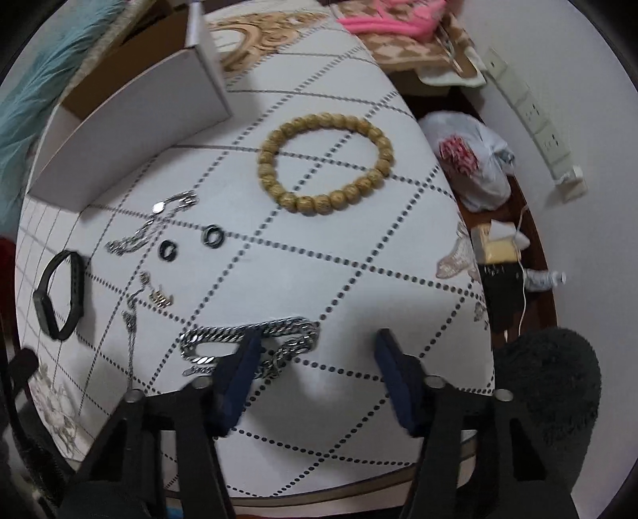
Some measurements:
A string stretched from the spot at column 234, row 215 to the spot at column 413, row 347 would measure 12.9 cm.
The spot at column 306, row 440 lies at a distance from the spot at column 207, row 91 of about 22.7 cm.
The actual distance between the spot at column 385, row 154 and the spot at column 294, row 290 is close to 9.7 cm.
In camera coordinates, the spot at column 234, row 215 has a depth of 13.9 cm.
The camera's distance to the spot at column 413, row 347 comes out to 12.5 cm.
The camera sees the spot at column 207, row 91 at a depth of 11.7 cm.
